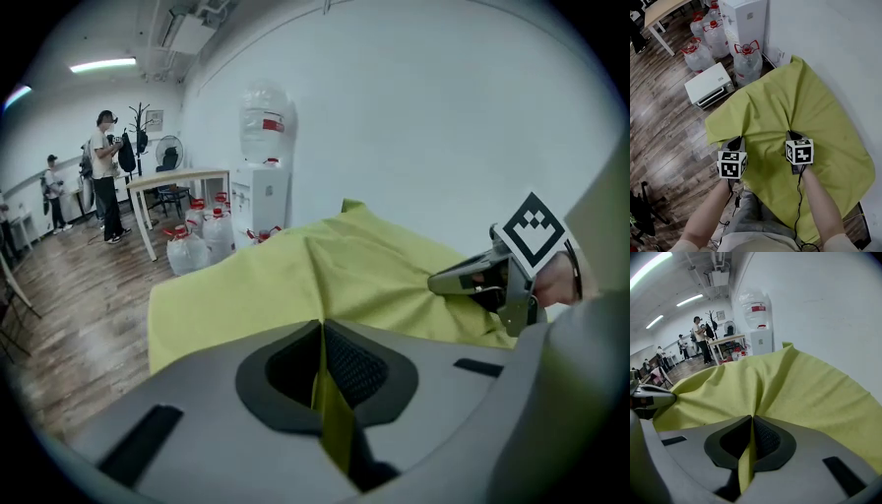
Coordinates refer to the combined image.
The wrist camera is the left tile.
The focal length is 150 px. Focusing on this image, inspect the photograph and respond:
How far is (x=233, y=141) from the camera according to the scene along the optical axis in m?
1.159

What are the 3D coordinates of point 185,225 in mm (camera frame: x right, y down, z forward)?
(-792, -149, 716)

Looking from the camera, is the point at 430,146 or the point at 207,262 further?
the point at 207,262

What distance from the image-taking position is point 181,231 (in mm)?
686

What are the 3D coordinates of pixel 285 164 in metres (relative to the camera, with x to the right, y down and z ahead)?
(-0.204, -0.564, 0.885)

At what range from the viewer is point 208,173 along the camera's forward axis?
3.802ft

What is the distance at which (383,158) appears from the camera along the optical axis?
588mm

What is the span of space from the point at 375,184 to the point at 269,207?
631mm

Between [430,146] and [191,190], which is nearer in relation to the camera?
[430,146]

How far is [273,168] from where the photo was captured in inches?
31.81

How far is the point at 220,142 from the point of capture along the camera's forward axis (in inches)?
51.27

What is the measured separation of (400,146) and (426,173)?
16.2cm

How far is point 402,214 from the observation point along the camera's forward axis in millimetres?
625

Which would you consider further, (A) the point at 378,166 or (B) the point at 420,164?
(A) the point at 378,166

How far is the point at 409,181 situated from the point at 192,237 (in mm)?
1204

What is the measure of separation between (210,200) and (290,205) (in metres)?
1.697

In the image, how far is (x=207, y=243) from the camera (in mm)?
1003
